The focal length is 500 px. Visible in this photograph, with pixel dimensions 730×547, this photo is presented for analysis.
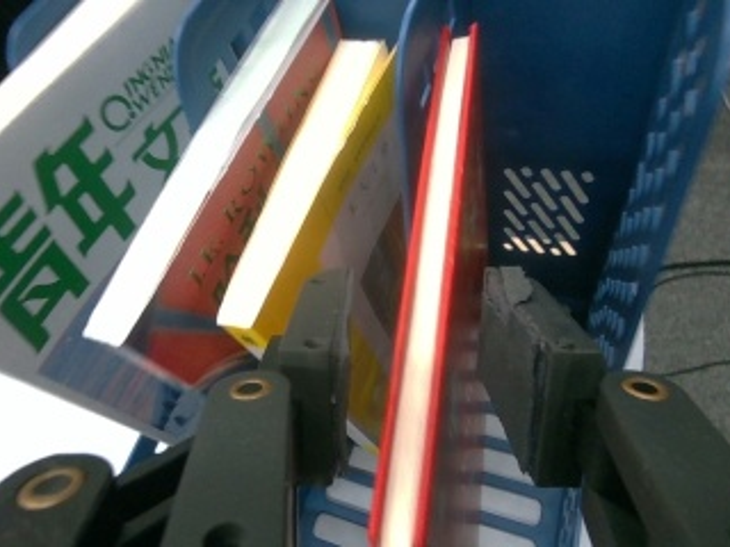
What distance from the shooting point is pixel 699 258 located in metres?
1.049

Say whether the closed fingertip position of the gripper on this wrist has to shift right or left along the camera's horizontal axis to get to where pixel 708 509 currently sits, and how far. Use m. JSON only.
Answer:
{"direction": "right", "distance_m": 0.024}

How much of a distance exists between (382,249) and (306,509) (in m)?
0.201

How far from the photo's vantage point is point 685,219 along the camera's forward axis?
3.617 feet

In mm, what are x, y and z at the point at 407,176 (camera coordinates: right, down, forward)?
(14, -32, 166)

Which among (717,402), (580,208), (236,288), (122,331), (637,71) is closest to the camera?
(122,331)

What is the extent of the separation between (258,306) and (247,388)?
0.094m

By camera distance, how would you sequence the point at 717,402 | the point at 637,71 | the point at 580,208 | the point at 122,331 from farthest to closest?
the point at 717,402 → the point at 580,208 → the point at 637,71 → the point at 122,331

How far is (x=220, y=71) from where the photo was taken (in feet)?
0.632

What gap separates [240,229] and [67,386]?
0.121m

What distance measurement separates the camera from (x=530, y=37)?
0.211 meters

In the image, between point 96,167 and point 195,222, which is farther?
point 96,167

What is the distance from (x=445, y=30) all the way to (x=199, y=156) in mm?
100

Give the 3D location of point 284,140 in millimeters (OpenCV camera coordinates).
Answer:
(-33, -54, 202)

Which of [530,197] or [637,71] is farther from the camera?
[530,197]

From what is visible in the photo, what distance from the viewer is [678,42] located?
175 millimetres

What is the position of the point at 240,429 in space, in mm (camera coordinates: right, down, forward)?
(-15, 19, 62)

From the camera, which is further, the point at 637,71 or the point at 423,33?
the point at 637,71

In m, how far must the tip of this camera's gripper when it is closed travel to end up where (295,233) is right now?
0.076

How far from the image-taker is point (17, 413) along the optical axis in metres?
0.438

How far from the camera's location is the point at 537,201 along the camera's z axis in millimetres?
299

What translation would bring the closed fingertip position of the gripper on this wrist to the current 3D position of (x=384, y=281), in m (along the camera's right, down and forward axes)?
(0.000, -0.002, 0.153)

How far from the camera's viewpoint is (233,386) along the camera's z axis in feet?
0.231

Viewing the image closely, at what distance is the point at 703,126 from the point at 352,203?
0.127m

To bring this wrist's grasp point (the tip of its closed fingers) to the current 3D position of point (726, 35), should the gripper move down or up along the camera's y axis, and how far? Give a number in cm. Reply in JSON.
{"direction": "up", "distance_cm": 6.4}

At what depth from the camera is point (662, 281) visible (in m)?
1.040

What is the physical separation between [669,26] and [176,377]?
8.71 inches
